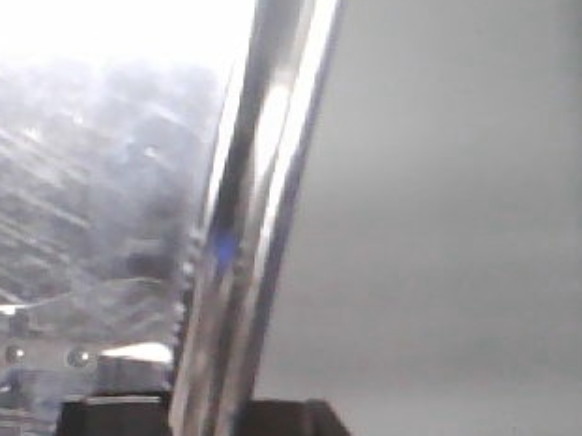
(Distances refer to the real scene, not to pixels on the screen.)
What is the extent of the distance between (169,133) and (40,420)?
57 mm

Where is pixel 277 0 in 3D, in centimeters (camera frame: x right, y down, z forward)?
(-0.2, -3.8, 16.3)

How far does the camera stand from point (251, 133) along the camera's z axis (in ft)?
0.545

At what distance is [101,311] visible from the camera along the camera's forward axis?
0.164 m

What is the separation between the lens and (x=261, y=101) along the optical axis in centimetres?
16.5

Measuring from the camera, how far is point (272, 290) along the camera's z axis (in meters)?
0.196

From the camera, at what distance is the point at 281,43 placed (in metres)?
0.165

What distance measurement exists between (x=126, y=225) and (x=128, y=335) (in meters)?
0.020

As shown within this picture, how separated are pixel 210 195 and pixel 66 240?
0.088 feet

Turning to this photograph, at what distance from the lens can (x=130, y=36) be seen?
0.160m

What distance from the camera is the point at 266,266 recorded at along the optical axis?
187mm

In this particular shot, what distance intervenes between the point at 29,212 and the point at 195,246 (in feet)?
0.099

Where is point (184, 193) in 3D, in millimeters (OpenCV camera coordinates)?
(-19, -4, 164)

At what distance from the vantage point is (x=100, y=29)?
159 millimetres

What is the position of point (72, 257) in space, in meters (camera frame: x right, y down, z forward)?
(-0.039, 0.007, 0.162)

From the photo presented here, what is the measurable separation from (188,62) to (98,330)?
5.1 cm

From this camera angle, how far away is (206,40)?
0.530 ft

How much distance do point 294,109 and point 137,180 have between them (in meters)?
0.033
